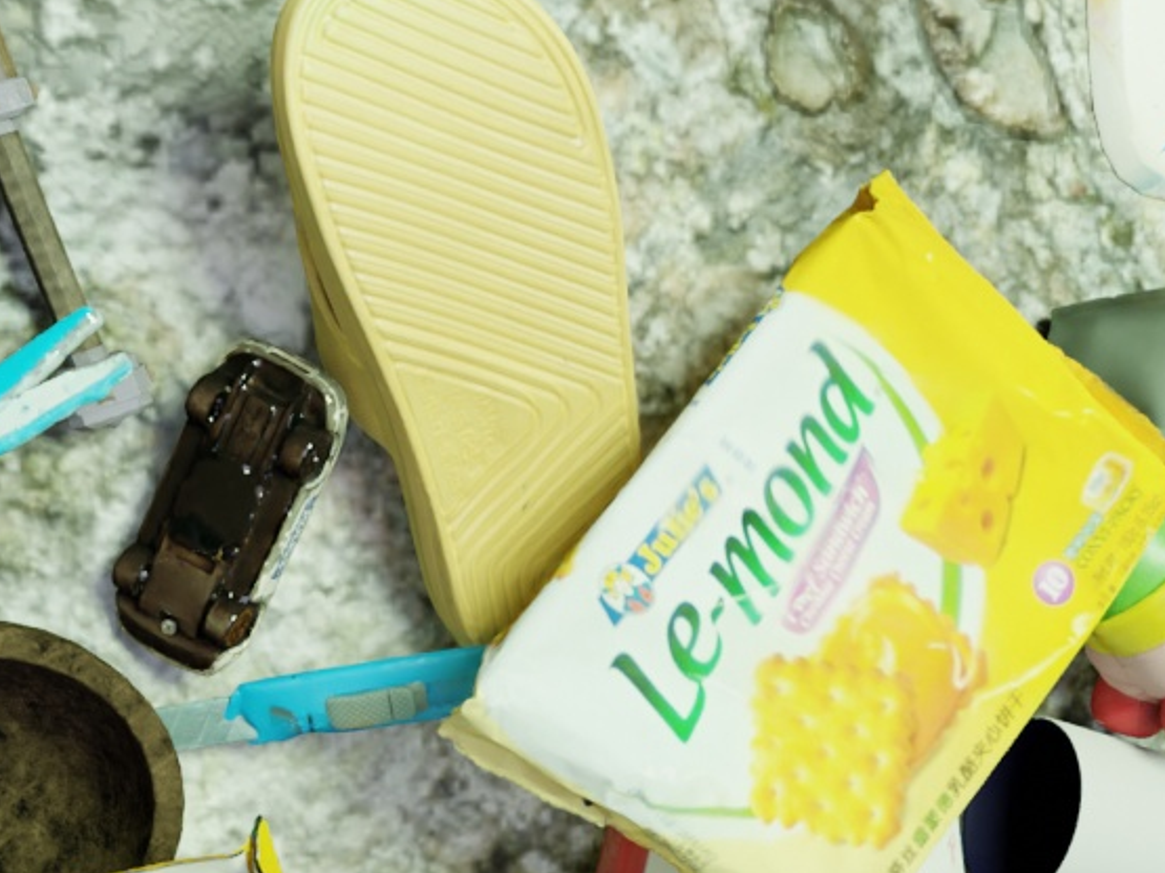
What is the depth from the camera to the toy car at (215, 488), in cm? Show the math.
Opposite edges: (296, 356), (157, 654)
Actual size across the view ≈ 10.8 cm
Apparent size = √((296 - 157)² + (654 - 356)²) = 329 px
Focal length ≈ 1930 px
Depth = focal length × actual size / apparent size = 1930 × 10.8 / 329 = 63.4 cm
